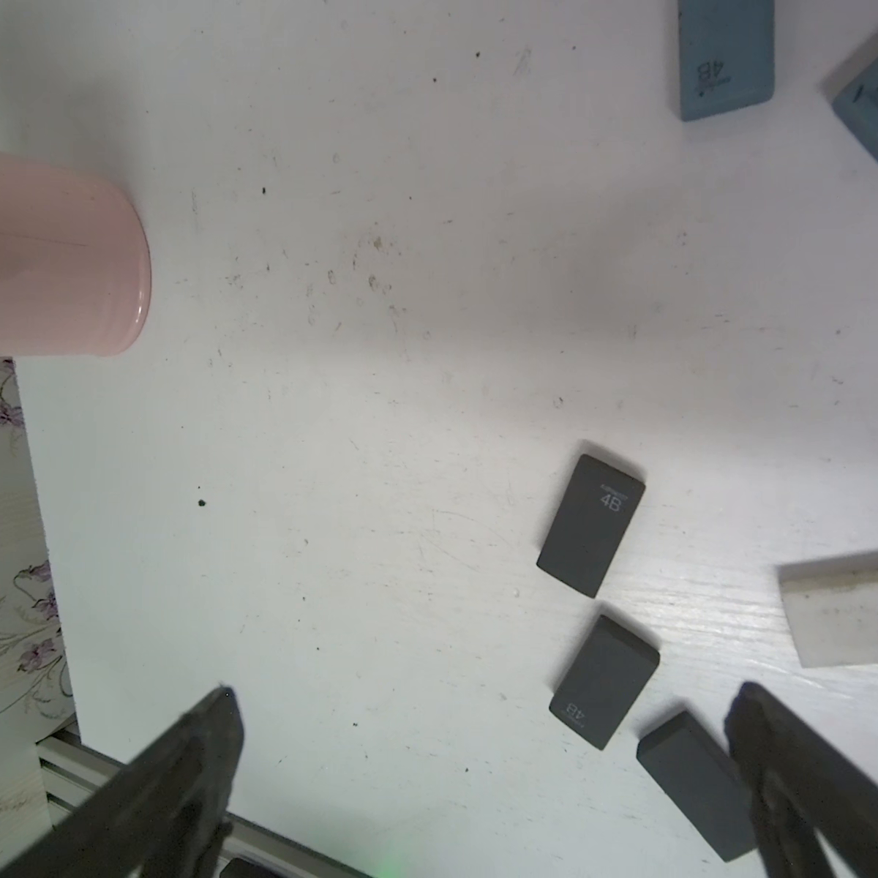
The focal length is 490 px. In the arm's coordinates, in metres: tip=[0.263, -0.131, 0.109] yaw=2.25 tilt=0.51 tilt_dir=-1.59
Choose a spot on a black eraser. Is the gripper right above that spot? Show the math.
Black eraser: at (604, 492)
Going straight down, the gripper lands at: (587, 542)
Error right in the picture ≈ 0.006 m
Error up in the picture ≈ 0.018 m
Picture right, in the arm's axes = (cos(yaw), sin(yaw)) = (cos(2.25), sin(2.25)) = (-0.628, 0.778)
Picture up, in the arm's axes = (-sin(yaw), cos(yaw)) = (-0.778, -0.628)
Move = error right × picture right + error up × picture up = 0.006 × (-0.628, 0.778) + 0.018 × (-0.778, -0.628) = (-0.018, -0.007) m
New position = tip + move = (0.263, -0.131) + (-0.018, -0.007) = (0.245, -0.138) m
Distance to move = √((-0.018)² + (-0.007)²) = 0.019 m
Lined up (within 0.02 m)? 0.019 < 0.02, so yes
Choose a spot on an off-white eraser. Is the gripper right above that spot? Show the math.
Off-white eraser: at (863, 617)
Going straight down, the gripper lands at: (587, 542)
Error right in the picture ≈ 0.084 m
Error up in the picture ≈ -0.010 m
Picture right, in the arm's axes = (cos(yaw), sin(yaw)) = (cos(2.25), sin(2.25)) = (-0.628, 0.778)
Picture up, in the arm's axes = (-sin(yaw), cos(yaw)) = (-0.778, -0.628)
Move = error right × picture right + error up × picture up = 0.084 × (-0.628, 0.778) + (-0.010) × (-0.778, -0.628) = (-0.045, 0.072) m
New position = tip + move = (0.263, -0.131) + (-0.045, 0.072) = (0.218, -0.059) m
Distance to move = √((-0.045)² + 0.072²) = 0.085 m
Lined up (within 0.02 m)? 0.085 ≥ 0.02, so no
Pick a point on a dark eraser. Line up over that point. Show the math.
Dark eraser: at (614, 666)
Going straight down, the gripper lands at: (587, 542)
Error right in the picture ≈ 0.011 m
Error up in the picture ≈ -0.044 m
Picture right, in the arm's axes = (cos(yaw), sin(yaw)) = (cos(2.25), sin(2.25)) = (-0.628, 0.778)
Picture up, in the arm's axes = (-sin(yaw), cos(yaw)) = (-0.778, -0.628)
Move = error right × picture right + error up × picture up = 0.011 × (-0.628, 0.778) + (-0.044) × (-0.778, -0.628) = (0.027, 0.036) m
New position = tip + move = (0.263, -0.131) + (0.027, 0.036) = (0.290, -0.095) m
Distance to move = √(0.027² + 0.036²) = 0.045 m
Lined up to begin with (within 0.02 m)? 0.045 ≥ 0.02, so no
